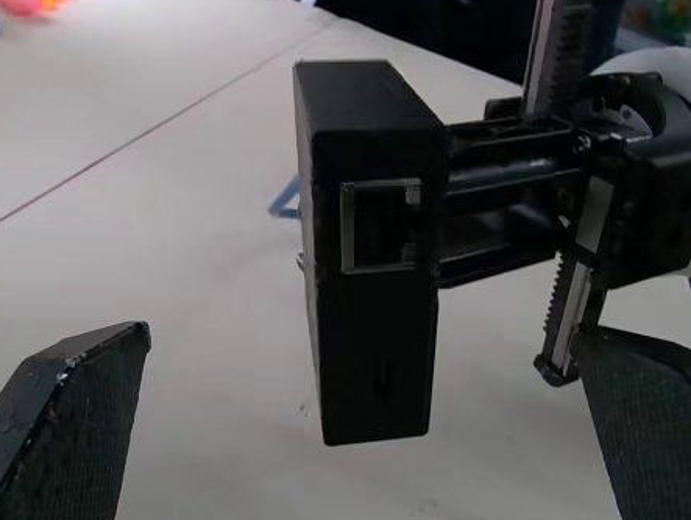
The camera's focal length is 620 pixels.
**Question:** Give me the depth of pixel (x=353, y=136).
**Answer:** 0.099 meters

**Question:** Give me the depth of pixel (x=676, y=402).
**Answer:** 0.075 meters

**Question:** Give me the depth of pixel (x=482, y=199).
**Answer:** 0.129 meters

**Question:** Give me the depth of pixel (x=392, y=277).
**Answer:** 0.108 meters

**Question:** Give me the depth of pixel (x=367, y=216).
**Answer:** 0.103 meters

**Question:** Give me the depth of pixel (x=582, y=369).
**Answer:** 0.104 meters

